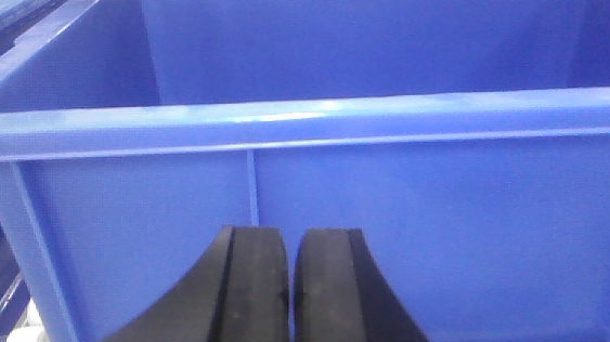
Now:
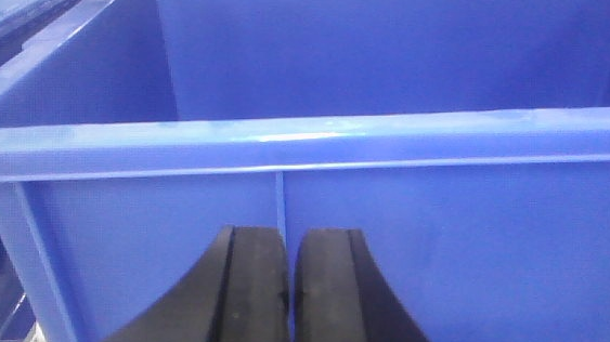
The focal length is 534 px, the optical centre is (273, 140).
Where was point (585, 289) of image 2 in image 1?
[536, 256]
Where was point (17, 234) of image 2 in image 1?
[14, 213]
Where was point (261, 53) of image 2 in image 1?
[243, 50]
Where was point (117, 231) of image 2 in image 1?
[107, 208]
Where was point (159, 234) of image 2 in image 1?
[147, 211]
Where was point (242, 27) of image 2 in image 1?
[223, 25]
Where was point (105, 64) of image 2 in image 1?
[92, 59]
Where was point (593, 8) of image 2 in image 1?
[555, 4]
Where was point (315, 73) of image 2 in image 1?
[295, 69]
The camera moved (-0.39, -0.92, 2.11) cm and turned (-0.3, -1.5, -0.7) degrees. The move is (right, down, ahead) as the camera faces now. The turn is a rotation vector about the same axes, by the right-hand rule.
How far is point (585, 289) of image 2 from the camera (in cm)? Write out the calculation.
In image 1: (536, 256)
Lens distortion: small
With the camera's turn undone = (536, 256) rotated by (0.3, 1.5, 0.7) degrees = (552, 258)
Shift in x = 552 − 585 = -33 px
Pixels from centre = 552 − 273 = 279 px
Depth = (focal length × move right − pixels from centre × move ahead) ÷ shift = (534 × (-0.39) − 279 × 2.11) ÷ (-33) = (-208.26 − 588.69) ÷ (-33) = -796.95 ÷ (-33) = 24.2 cm
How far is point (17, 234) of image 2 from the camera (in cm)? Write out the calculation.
In image 1: (14, 213)
Lens distortion: small
With the camera's turn undone = (14, 213) rotated by (0.3, 1.5, 0.7) degrees = (30, 206)
Shift in y = 206 − 234 = -28 px
Pixels from centre = 206 − 140 = 66 px
Depth = (focal length × move down − pixels from centre × move ahead) ÷ shift = (534 × (-0.92) − 66 × 2.11) ÷ (-28) = (-491.28 − 139.26) ÷ (-28) = -630.54 ÷ (-28) = 22.5 cm
